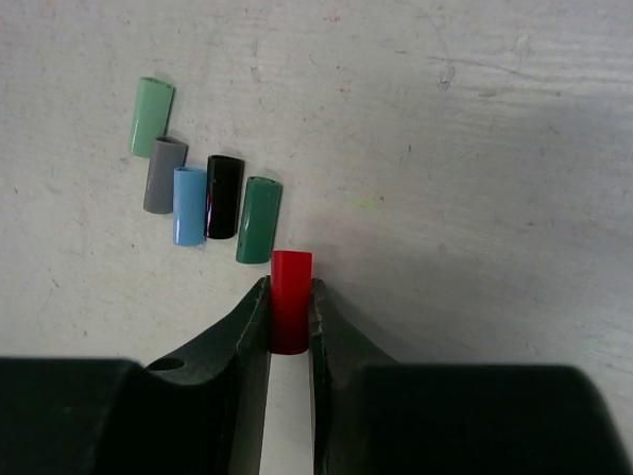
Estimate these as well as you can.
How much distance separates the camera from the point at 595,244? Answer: about 10.8 cm
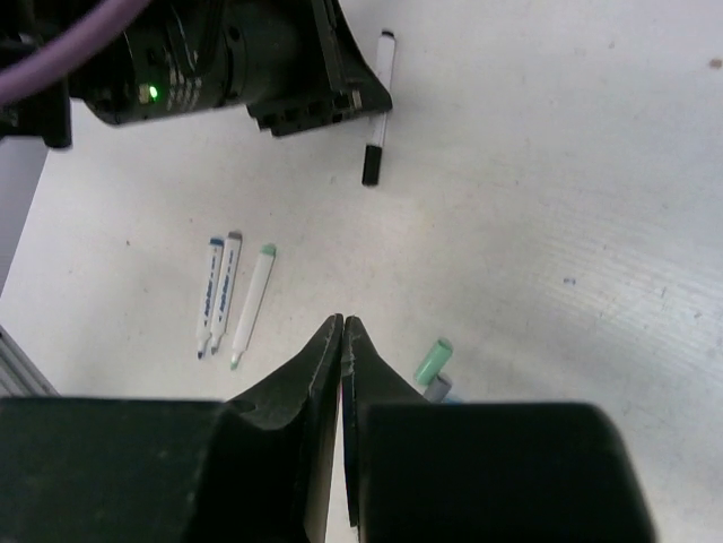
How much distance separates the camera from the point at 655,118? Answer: about 25.3 cm
